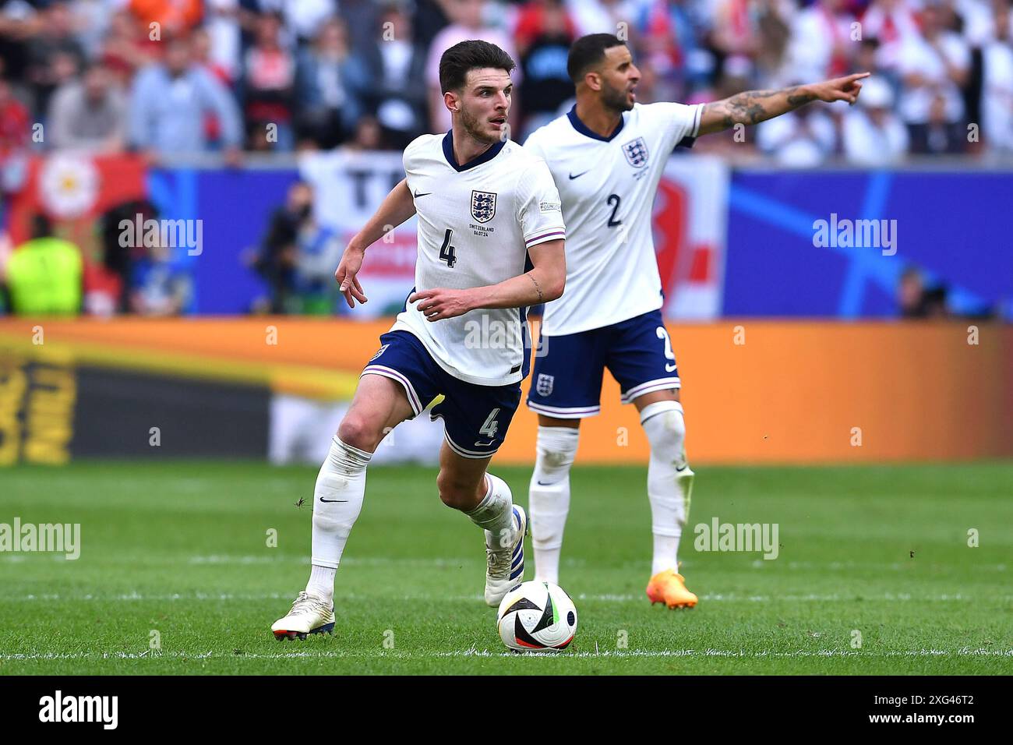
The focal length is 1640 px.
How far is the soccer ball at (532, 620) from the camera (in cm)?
687.9
